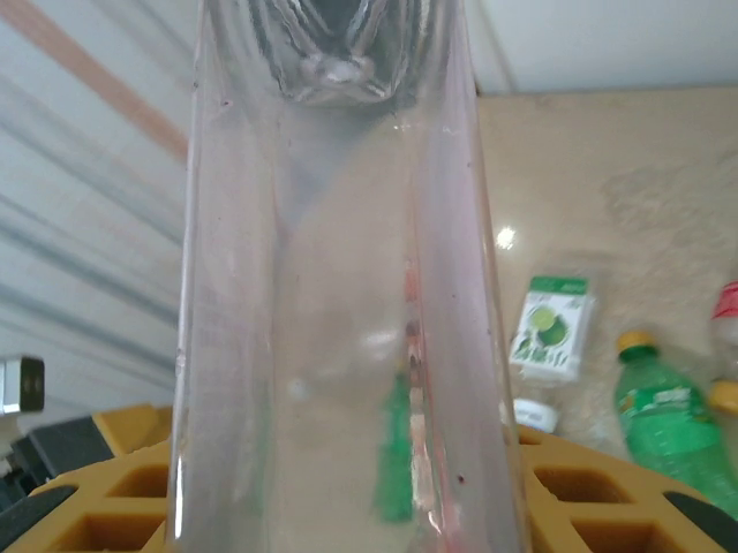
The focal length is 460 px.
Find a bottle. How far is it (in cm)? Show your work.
Pixel: (670, 429)
Opposite edges: (630, 450), (708, 411)
Span in the image = sqrt((708 - 630)**2 + (450 - 411)**2) = 87 px
Physical span ~ 6.0 cm
Depth = focal length * physical span / span in the image = 460 * 6.0 / 87 = 31.7 cm
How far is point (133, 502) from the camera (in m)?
0.06
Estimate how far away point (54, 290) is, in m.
0.61
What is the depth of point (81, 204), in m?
0.61
